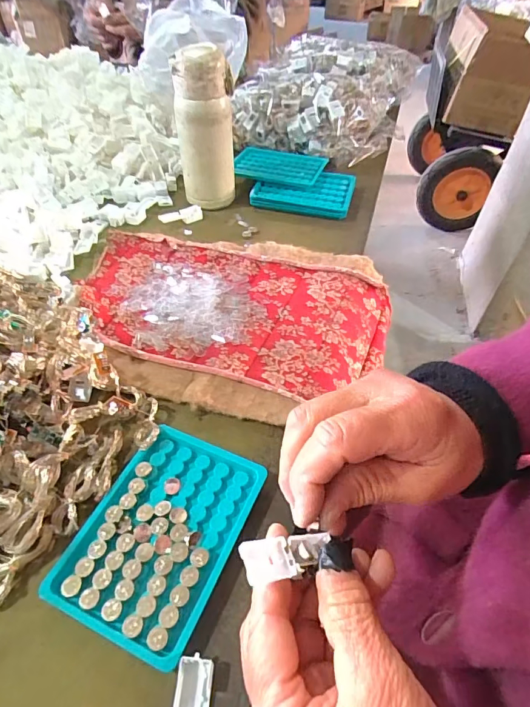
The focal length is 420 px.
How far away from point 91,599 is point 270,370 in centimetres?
21.0

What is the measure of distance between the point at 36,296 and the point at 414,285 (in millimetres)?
1392

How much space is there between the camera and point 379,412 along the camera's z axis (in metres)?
0.202

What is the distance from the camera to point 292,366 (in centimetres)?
37.6

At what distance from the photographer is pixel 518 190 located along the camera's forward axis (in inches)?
47.48

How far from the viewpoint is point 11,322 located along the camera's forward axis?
352mm

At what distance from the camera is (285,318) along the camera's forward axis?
0.416 meters

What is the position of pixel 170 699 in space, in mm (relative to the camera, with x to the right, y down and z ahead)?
(-51, 188, 228)

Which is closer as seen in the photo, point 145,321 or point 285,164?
point 145,321

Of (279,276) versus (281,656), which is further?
(279,276)

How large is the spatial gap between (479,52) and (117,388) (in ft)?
5.449

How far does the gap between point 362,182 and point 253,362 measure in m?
0.386

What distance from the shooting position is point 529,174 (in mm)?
1143

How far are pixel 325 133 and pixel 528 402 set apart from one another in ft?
1.663

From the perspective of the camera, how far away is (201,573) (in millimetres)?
259

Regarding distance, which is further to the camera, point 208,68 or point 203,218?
point 203,218

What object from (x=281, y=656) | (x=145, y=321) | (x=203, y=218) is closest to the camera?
(x=281, y=656)

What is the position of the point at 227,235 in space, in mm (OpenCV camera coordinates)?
(-47, -150, 533)

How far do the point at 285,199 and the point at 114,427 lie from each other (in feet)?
1.239

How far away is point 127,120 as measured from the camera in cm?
63.1

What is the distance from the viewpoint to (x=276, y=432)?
33.9 centimetres

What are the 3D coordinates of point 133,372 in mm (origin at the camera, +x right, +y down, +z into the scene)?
(-116, 17, 371)

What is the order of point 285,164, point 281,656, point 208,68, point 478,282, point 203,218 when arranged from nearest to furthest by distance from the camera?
point 281,656
point 208,68
point 203,218
point 285,164
point 478,282
